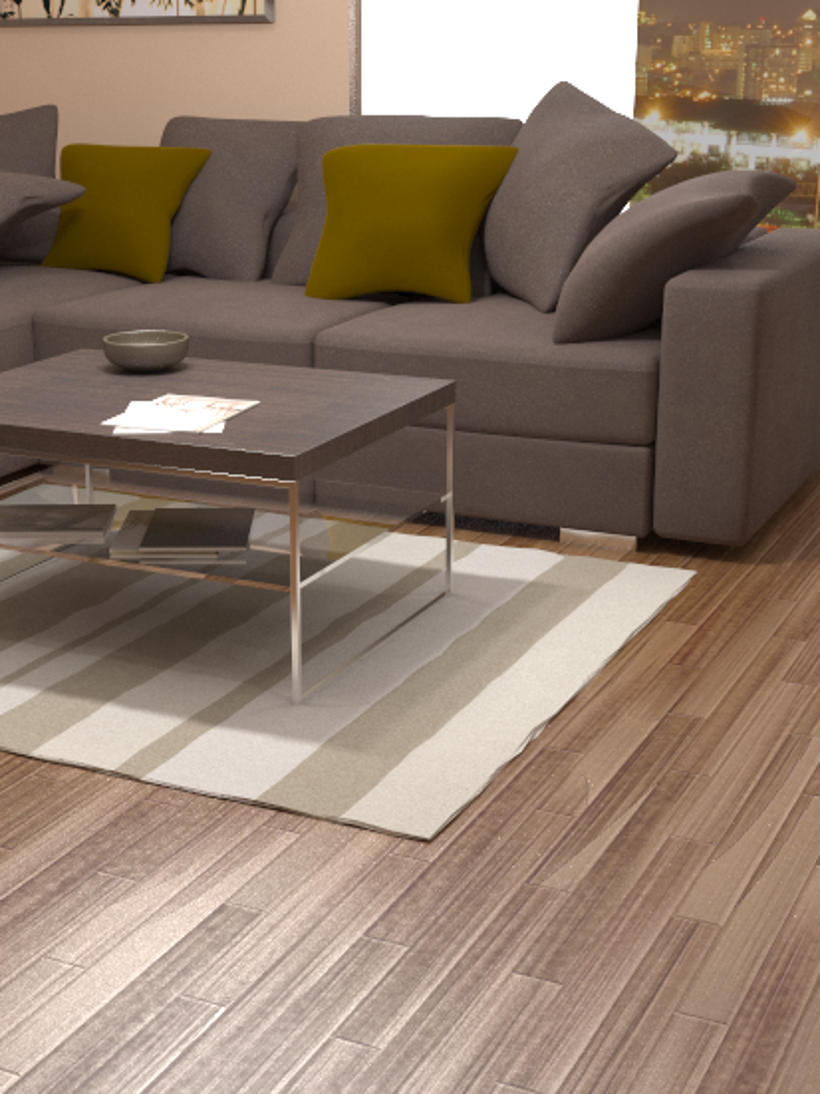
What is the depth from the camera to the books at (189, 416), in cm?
400.8
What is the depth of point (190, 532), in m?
4.104
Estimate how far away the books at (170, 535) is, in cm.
412.4
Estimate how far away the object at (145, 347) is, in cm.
453.2
